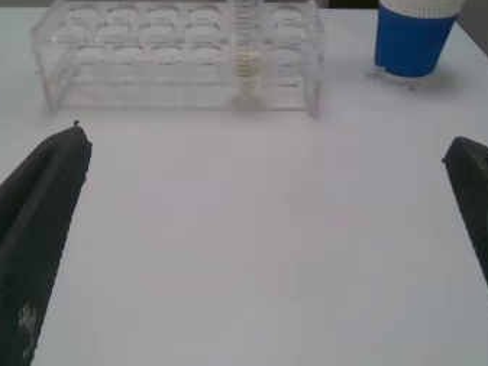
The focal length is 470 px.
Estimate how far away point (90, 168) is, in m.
0.358
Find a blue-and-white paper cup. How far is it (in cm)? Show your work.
Position in the image: (423, 13)
Edges: (378, 22), (450, 27)
Size in the image = √((450 - 378)² + (27 - 22)²) = 72 px
True size ≈ 6.2 cm
Distance from the camera = focal length × true size / size in the image = 470 × 6.2 / 72 = 40.5 cm
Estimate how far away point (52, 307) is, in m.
0.267
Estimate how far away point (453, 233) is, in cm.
30.7
